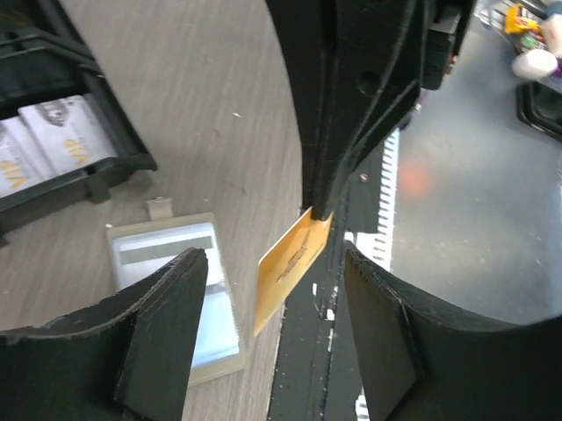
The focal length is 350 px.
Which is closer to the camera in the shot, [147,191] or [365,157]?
[365,157]

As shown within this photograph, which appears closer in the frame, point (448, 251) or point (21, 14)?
point (21, 14)

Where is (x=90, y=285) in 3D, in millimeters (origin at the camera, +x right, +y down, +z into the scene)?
(-173, 66, 310)

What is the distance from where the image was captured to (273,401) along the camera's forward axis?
34.3cm

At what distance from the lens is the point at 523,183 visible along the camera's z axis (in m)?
0.557

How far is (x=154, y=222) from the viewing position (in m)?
0.340

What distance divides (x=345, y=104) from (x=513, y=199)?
0.534 metres

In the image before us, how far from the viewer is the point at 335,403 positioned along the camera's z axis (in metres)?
0.362

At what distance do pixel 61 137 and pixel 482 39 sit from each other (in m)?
0.680

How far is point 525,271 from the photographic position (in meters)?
0.512

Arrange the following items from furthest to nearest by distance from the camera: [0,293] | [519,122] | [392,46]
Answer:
[519,122]
[0,293]
[392,46]

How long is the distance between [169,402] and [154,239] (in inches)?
9.92

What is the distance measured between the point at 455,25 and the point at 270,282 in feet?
0.416

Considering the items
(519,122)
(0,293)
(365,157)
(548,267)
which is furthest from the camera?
(519,122)

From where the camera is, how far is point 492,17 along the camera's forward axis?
638 mm

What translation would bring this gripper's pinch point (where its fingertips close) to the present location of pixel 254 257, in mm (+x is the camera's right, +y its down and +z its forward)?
(-26, 30, 221)

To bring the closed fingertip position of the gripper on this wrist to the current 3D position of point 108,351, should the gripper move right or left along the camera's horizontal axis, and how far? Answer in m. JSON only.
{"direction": "left", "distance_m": 0.028}

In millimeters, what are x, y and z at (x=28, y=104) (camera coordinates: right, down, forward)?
(-232, -98, 312)

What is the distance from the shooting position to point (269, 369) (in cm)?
34.9

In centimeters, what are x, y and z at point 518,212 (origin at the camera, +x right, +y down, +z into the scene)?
(37.2, 0.1, 53.6)

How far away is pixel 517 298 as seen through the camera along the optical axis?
19.43 inches

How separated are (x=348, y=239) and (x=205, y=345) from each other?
0.660 ft

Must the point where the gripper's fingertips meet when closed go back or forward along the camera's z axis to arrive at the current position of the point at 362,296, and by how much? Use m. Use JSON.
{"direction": "back", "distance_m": 0.037}

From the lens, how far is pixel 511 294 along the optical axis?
491 millimetres

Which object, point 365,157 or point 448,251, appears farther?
point 448,251

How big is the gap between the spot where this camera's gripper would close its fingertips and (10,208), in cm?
20.6

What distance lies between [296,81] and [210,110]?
282 mm
